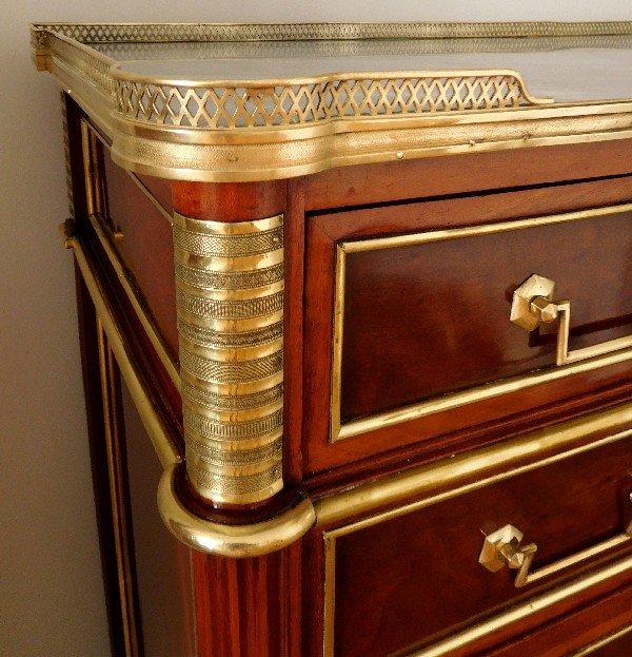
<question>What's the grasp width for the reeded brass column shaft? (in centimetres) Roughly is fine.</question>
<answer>5 cm</answer>
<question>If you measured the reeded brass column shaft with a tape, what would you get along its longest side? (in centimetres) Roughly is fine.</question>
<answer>14 cm</answer>
